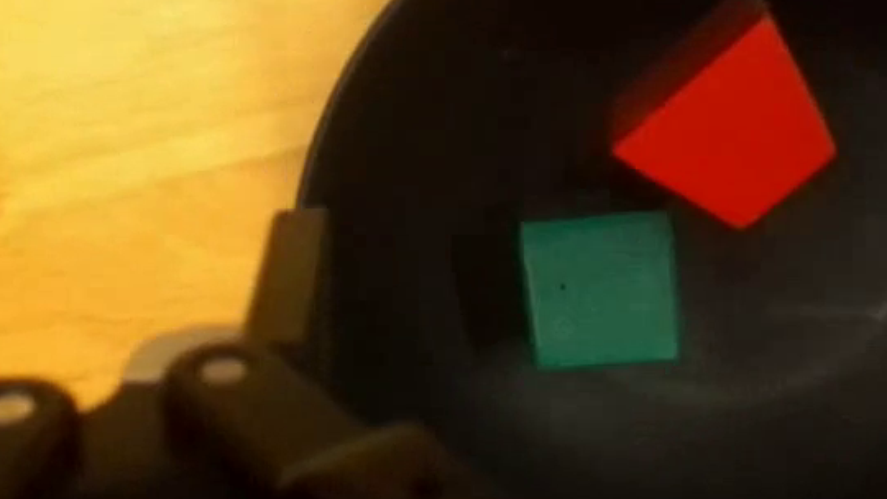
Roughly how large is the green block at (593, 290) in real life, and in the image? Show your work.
Actual size: about 3.3 cm
Endpoints: (527, 296), (674, 284)
Size in pixels = sqrt((674 - 527)^2 + (296 - 284)^2) = 147 px
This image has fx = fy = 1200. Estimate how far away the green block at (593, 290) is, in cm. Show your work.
Depth = focal length * actual size / size in pixels = 1200 * 3.3 / 147 = 26.9 cm
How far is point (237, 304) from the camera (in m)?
0.305
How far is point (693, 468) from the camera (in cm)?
28.4
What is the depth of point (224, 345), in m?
0.119
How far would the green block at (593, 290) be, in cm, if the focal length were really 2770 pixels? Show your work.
Depth = focal length * actual size / size in pixels = 2770 * 3.3 / 147 = 62.2 cm
